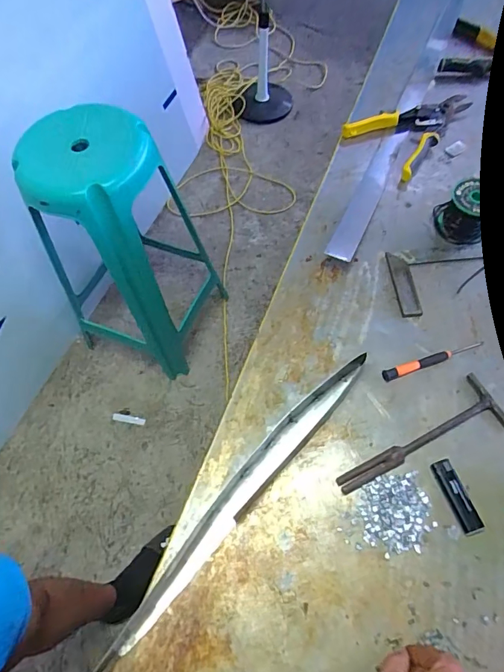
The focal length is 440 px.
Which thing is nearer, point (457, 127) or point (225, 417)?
point (225, 417)

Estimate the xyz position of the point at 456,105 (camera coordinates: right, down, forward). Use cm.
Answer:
(37.8, -42.4, 81.6)

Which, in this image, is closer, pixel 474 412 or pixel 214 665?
pixel 214 665

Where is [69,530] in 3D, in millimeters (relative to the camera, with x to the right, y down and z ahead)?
(-503, 535, 1217)

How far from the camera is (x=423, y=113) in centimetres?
80.6

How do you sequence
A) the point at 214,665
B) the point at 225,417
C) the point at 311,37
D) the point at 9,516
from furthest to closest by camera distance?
1. the point at 311,37
2. the point at 9,516
3. the point at 225,417
4. the point at 214,665

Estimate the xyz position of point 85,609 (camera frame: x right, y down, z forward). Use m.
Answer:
(-0.325, 0.533, 0.863)

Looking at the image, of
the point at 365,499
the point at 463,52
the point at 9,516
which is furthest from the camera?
the point at 9,516

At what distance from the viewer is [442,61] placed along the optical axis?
874 mm

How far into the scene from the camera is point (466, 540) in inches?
19.23

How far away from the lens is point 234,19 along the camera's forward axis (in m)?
2.401

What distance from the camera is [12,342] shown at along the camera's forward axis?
1.279m

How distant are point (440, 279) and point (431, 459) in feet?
0.876

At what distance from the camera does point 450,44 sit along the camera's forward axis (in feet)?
3.096

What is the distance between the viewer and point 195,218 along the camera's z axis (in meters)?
1.726

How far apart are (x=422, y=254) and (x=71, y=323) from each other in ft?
3.644

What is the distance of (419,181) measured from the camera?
29.71 inches

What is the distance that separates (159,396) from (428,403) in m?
0.979

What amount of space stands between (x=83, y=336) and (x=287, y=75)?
1659 millimetres

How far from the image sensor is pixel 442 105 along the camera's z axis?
2.657 feet

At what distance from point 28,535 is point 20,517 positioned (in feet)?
0.189

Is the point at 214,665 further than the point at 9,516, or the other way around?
the point at 9,516

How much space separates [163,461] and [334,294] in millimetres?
876
